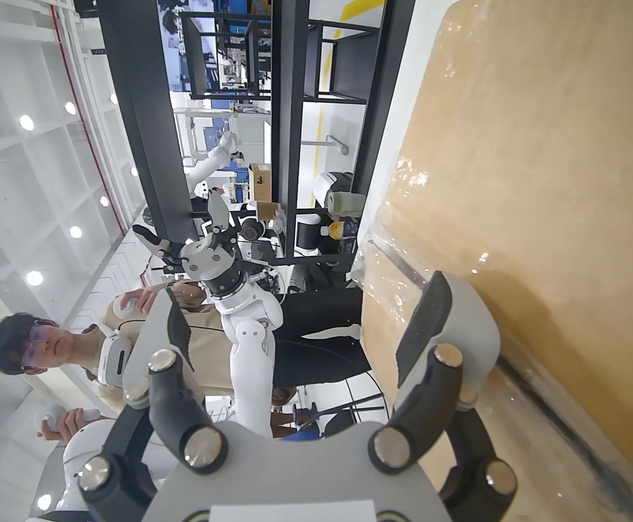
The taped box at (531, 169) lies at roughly 9 cm from the camera.
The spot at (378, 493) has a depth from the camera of 5 cm.
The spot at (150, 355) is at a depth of 8 cm.
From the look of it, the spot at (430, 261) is 14 cm from the camera.
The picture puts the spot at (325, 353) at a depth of 85 cm.
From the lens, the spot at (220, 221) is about 35 cm away.
